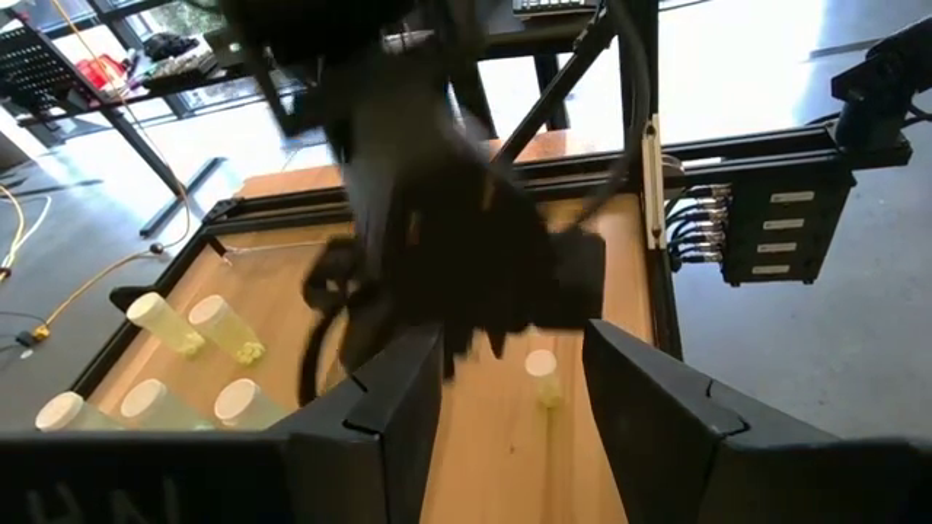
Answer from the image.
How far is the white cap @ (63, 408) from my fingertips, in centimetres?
35.4 centimetres
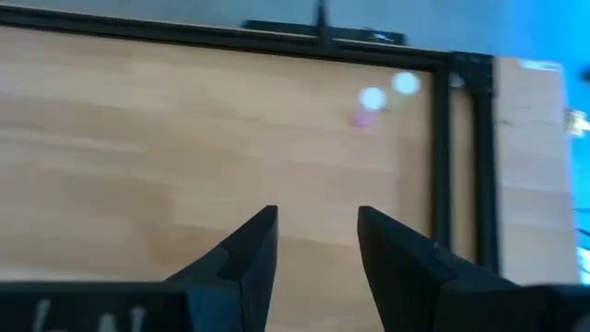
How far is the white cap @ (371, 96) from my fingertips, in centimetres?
25.8 centimetres
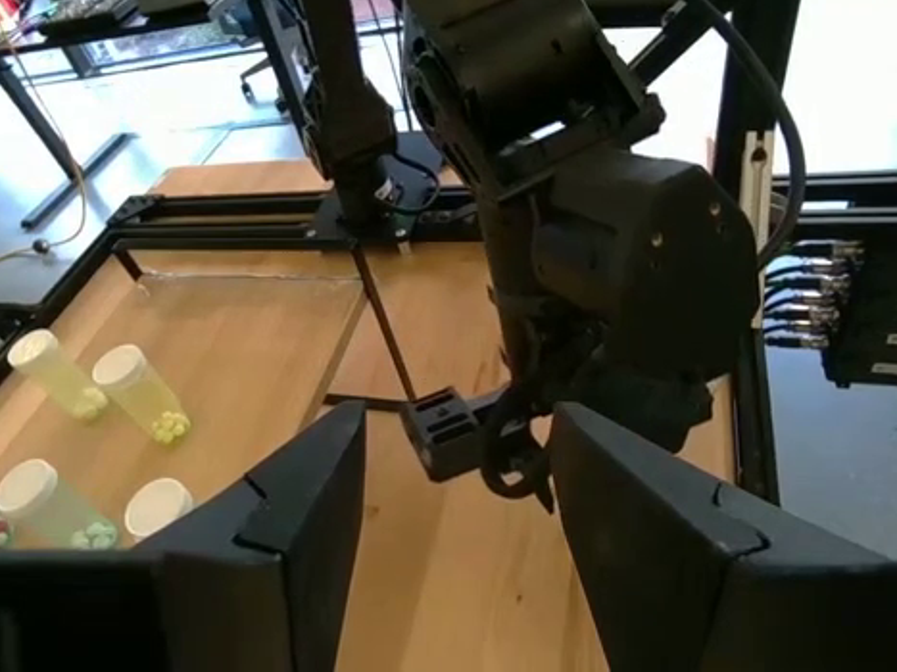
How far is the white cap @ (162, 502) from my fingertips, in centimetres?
18.8 centimetres
